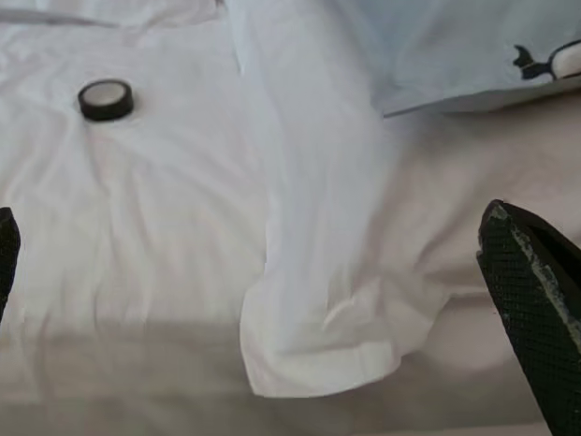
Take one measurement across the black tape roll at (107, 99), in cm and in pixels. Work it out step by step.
True size ≈ 5.4 cm
Endpoints: (78, 104), (132, 96)
Size in the image = √((132 - 78)² + (104 - 96)²) = 55 px
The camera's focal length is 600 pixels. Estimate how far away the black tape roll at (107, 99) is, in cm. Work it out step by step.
Depth = focal length × true size / size in the image = 600 × 5.4 / 55 = 58.9 cm
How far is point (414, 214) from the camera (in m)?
0.346
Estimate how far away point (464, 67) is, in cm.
30.3
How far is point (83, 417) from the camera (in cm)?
42.6
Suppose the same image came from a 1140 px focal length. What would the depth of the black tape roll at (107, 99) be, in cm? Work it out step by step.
Depth = focal length × true size / size in the image = 1140 × 5.4 / 55 = 111.9 cm
